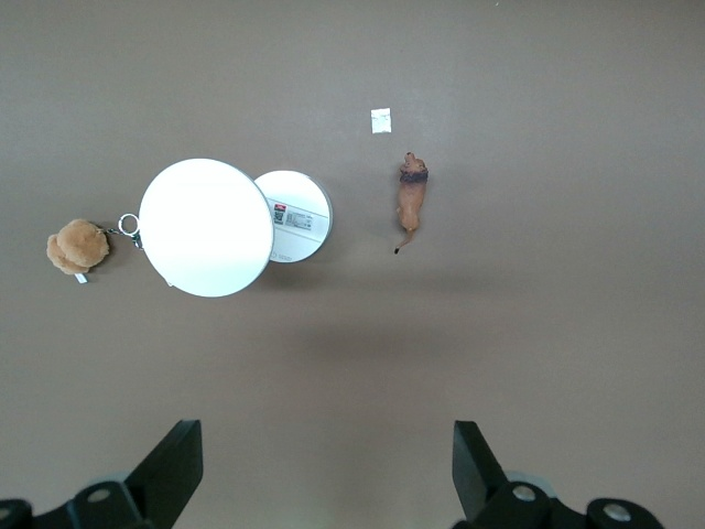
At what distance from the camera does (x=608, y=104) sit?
0.525 m

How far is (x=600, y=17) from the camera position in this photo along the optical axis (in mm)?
506

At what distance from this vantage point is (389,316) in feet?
1.952

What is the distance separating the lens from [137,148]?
566 millimetres

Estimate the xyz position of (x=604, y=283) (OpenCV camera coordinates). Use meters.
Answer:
(0.334, 0.019, 0.570)

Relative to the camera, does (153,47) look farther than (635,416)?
No

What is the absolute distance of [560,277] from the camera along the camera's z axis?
572 millimetres

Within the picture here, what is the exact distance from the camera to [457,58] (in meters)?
0.524

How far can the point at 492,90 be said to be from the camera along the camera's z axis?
0.529 metres

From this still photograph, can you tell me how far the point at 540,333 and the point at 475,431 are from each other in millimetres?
499

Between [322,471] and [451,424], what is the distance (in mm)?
209

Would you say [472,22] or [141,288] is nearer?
[472,22]

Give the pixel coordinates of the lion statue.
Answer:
(412, 197)

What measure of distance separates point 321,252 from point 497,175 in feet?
0.828

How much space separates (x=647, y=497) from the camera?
2.066 ft

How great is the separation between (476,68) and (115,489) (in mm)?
558

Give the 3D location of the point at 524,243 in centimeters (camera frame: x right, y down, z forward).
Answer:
(22.4, -3.5, 56.5)
